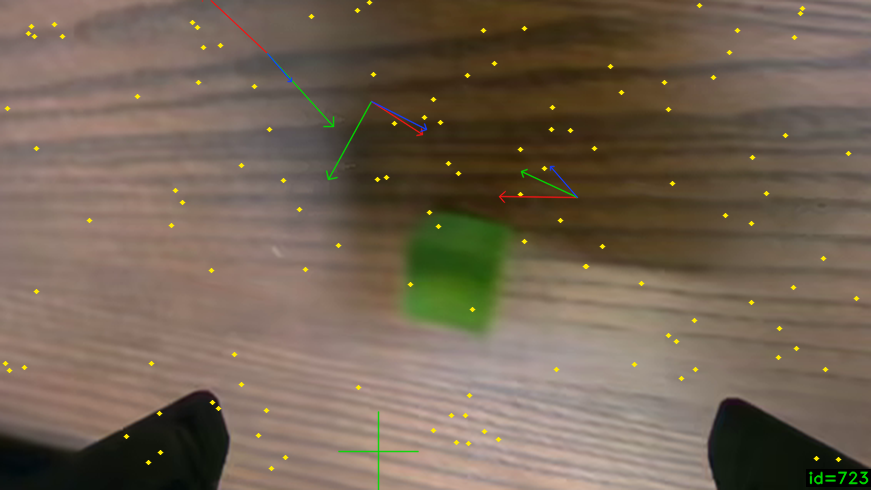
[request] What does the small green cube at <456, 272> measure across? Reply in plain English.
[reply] roughly 2.8 cm
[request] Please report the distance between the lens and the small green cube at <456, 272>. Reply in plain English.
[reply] Its depth is about 14.0 cm.
